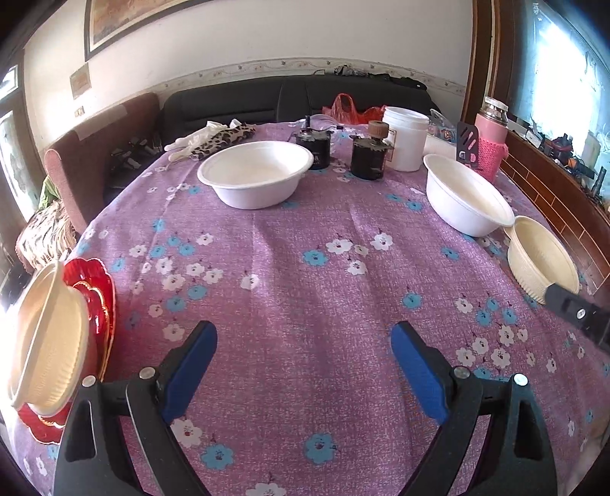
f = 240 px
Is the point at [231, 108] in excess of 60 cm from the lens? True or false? True
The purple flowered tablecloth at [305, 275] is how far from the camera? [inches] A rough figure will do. I'd estimate 9 in.
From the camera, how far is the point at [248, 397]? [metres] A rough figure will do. The depth is 0.14 m.
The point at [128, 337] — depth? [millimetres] The depth is 165 mm.
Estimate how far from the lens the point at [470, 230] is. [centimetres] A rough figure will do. I'd estimate 23 cm.
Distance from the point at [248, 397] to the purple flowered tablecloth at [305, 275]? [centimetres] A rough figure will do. They're about 12 cm apart.
